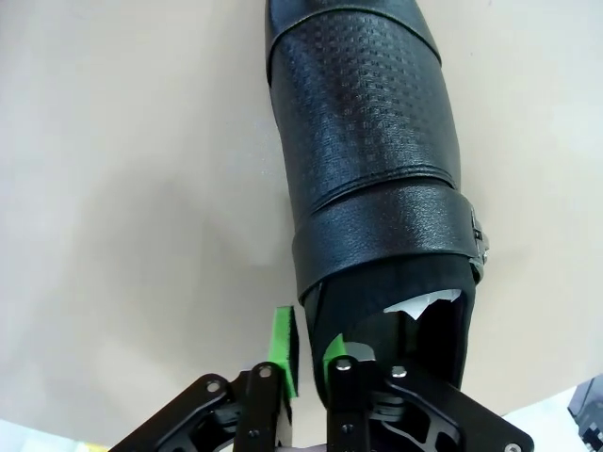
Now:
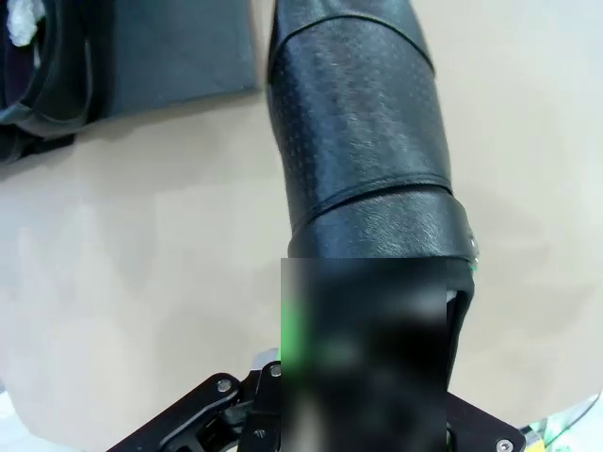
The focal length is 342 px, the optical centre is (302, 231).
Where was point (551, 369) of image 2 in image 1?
hidden
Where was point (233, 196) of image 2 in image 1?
out of view
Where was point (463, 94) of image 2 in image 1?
out of view
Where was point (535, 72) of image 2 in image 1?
out of view
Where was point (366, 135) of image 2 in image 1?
moved
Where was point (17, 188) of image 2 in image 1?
out of view
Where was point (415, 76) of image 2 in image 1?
moved
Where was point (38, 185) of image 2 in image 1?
out of view
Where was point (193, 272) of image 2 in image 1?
out of view
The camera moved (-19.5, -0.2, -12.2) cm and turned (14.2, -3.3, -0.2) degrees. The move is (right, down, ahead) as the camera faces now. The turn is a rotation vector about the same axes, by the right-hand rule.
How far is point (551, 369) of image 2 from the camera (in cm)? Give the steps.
In image 1: hidden, so can't triangulate
Depth by eye ≈ 31.2 cm
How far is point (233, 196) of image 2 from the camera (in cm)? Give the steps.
In image 1: out of view, so can't triangulate
Depth by eye ≈ 31.3 cm
